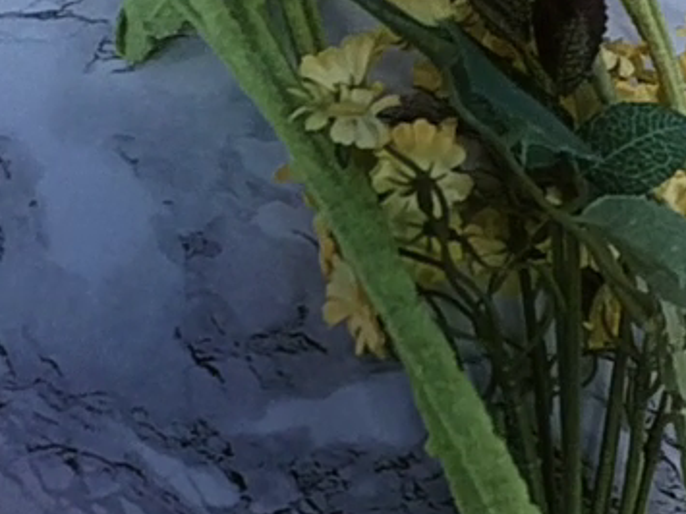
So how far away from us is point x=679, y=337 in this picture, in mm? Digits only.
117

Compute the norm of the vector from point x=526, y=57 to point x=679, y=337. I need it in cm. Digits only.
6.6

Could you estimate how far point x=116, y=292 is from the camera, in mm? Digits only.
156

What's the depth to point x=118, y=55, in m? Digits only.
0.183

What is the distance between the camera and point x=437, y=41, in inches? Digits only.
4.9

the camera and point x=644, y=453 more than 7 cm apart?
yes

